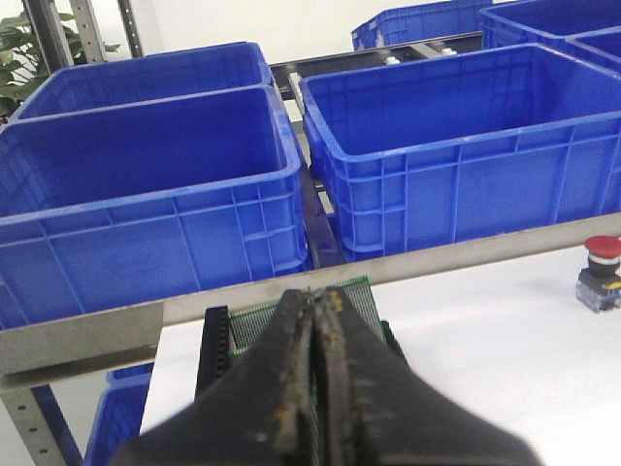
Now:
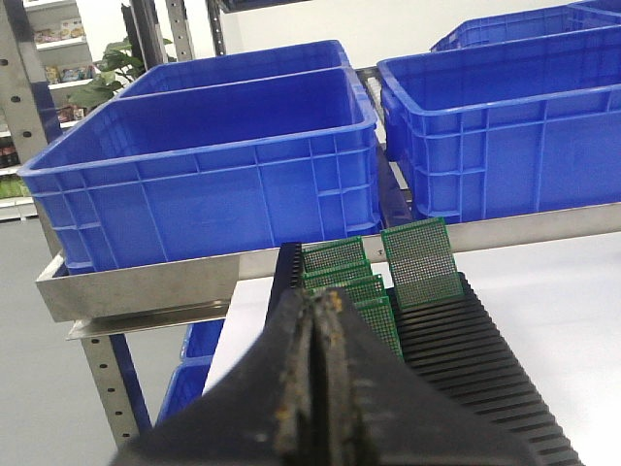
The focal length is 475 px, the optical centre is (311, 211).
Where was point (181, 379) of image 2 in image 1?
[110, 402]
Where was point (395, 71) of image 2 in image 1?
[317, 91]
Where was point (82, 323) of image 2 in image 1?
out of view
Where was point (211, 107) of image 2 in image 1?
[123, 127]
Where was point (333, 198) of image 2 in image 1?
[259, 241]
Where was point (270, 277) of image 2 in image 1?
[198, 322]
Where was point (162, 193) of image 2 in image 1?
[73, 247]
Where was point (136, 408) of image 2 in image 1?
[63, 445]
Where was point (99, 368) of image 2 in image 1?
[17, 410]
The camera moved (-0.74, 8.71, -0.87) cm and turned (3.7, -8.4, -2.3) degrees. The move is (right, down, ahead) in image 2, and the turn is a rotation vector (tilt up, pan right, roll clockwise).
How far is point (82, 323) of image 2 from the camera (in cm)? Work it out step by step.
In image 1: out of view, so can't triangulate
Depth ≈ 65.4 cm
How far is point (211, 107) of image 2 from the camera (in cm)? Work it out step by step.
In image 1: (123, 127)
Lens distortion: small
Corrected for the turn = (123, 127) rotated by (-3.7, 8.4, 2.3) degrees = (204, 156)
Parallax in y = 156 - 107 = 49 px
Pixels from centre = 156 - 211 = -55 px
Depth = (focal length * move down - pixels from centre * move ahead) / parallax = (475 * 8.71 - (-55) * (-0.87)) / 49 = (4137.25 - 47.85) / 49 = 4089.4 / 49 = 83.5 cm
